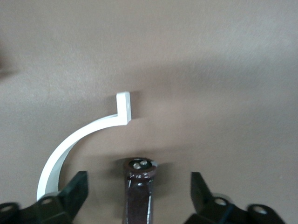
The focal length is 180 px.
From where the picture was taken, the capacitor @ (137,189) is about 15.1 cm away.
